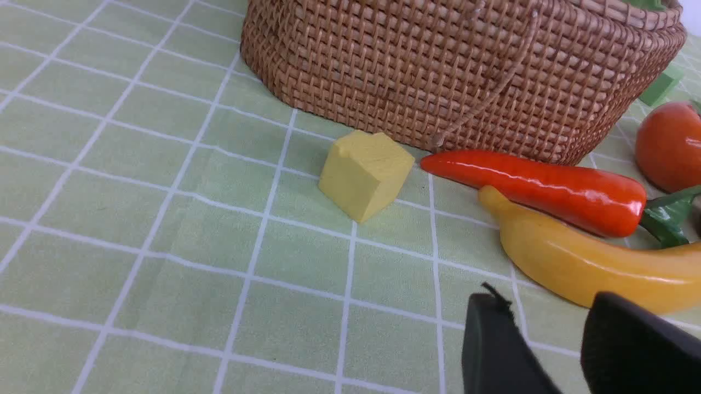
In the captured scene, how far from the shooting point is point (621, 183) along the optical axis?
301mm

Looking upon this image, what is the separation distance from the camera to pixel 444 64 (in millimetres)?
278

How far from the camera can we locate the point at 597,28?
259 millimetres

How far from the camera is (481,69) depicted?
0.904 feet

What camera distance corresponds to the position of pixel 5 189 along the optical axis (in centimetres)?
21.3

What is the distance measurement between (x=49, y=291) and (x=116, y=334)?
0.031m

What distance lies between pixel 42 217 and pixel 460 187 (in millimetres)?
234

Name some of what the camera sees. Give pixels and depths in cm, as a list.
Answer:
- cloth [165,245]: 22.2 cm
- banana [592,267]: 25.3 cm
- chili [537,189]: 29.8 cm

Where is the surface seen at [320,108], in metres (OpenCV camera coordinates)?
(-0.022, -0.060, 0.315)

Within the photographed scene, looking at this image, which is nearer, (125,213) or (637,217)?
(125,213)

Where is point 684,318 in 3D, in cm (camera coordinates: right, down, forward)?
(19.5, 6.8, 29.4)

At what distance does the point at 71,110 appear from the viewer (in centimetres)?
25.8

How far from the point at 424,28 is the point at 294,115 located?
0.329 feet

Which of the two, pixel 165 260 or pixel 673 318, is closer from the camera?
pixel 165 260

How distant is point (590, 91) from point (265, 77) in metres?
0.197

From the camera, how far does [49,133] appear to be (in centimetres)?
24.2

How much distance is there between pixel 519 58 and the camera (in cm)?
26.8
